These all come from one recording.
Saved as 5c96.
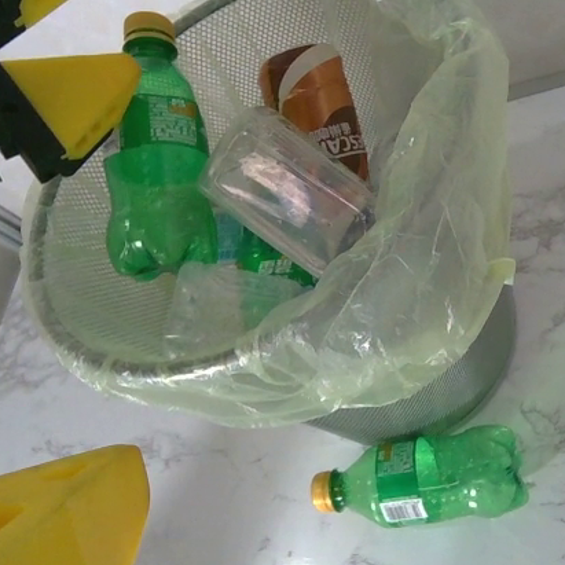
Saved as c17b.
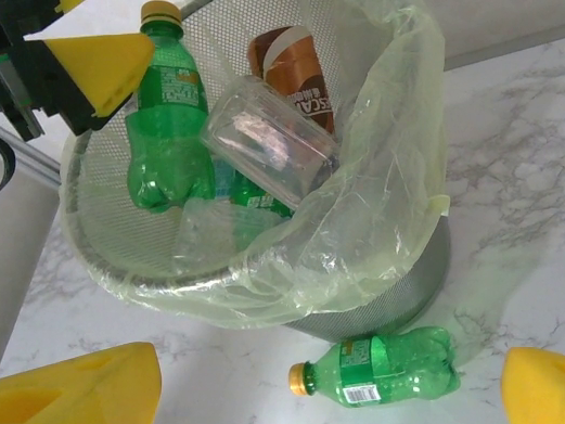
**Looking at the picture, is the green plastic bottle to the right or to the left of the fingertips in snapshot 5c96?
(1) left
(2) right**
2

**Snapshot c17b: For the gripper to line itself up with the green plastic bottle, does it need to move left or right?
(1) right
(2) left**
1

